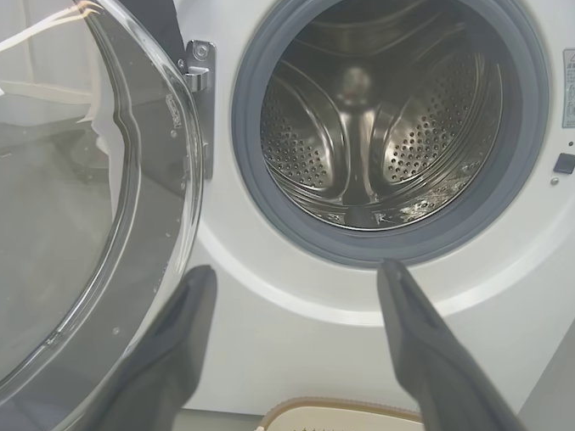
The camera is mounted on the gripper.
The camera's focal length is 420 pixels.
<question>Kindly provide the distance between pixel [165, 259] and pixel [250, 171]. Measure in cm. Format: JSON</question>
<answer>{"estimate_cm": 17.1}</answer>
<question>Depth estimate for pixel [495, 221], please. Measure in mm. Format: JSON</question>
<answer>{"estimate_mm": 477}</answer>
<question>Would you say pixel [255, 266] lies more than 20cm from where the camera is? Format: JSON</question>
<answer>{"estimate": true}</answer>
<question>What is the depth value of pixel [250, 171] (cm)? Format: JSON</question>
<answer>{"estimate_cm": 45.4}</answer>
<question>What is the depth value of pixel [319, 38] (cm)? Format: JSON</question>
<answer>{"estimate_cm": 67.1}</answer>
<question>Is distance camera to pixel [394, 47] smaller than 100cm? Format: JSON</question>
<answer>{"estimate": true}</answer>
